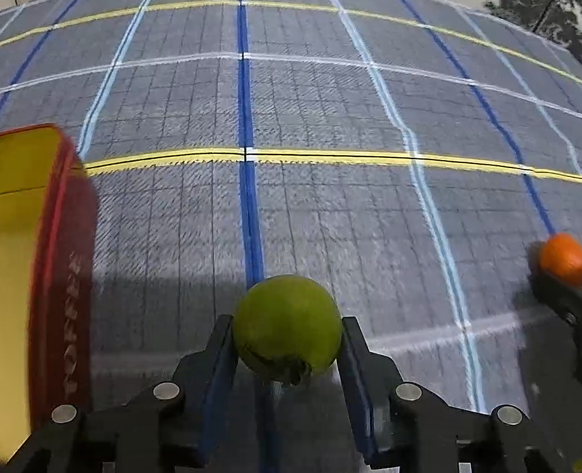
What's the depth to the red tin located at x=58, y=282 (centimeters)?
I'd say 10.9cm.
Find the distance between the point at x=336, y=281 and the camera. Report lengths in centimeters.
Maybe 16.2cm.
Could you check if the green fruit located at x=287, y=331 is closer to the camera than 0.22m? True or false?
true
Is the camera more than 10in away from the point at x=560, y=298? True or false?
false
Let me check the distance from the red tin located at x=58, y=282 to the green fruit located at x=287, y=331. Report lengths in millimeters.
It's about 89mm.
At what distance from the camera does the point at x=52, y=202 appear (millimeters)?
Maybe 110mm.
